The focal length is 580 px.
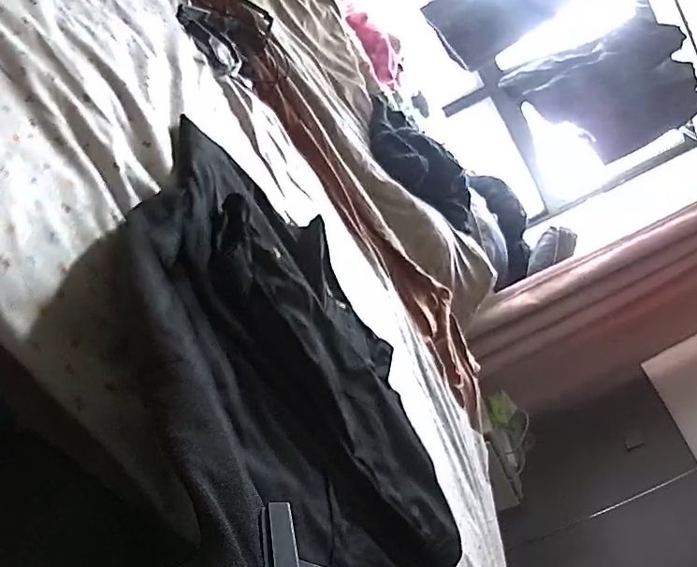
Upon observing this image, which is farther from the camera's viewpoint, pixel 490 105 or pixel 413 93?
pixel 490 105

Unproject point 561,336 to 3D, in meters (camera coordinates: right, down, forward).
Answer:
(0.897, 0.193, 2.280)

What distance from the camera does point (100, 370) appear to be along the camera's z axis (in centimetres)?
28.8

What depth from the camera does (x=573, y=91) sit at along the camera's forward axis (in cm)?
236.5

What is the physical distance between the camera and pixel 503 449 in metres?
2.212

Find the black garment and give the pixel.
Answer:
(287,319)

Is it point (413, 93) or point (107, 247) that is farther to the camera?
point (413, 93)

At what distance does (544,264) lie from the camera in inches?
94.18

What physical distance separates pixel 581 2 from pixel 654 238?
109.9 cm

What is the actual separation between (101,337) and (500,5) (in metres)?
2.381

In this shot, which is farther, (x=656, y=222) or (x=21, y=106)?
(x=656, y=222)

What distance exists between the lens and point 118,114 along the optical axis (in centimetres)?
47.0

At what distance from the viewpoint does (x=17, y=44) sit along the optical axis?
0.349 m

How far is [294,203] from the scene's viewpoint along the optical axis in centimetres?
94.0

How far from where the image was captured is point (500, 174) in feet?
10.469

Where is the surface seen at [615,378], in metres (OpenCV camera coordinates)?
(1.294, 0.402, 2.523)

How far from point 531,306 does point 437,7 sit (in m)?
1.311

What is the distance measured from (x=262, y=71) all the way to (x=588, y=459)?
2.054 meters
